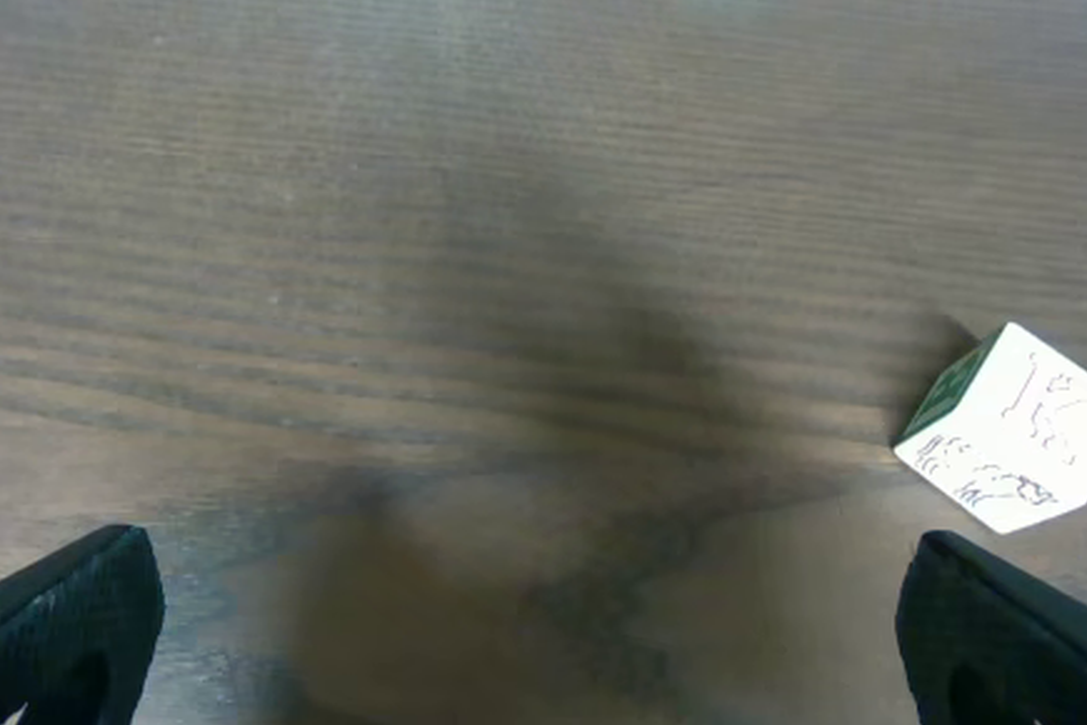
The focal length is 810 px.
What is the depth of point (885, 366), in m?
0.209
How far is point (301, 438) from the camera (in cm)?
18.6
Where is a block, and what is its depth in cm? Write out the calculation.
Pixel: (1008, 438)
Endpoints: (964, 509), (1067, 361)
Apparent size = √((1067 - 964)² + (509 - 361)²) = 180 px
Real size ≈ 4.0 cm
Distance from the camera = focal length · real size / apparent size = 810 · 4.0 / 180 = 18.0 cm
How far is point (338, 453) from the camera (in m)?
0.185
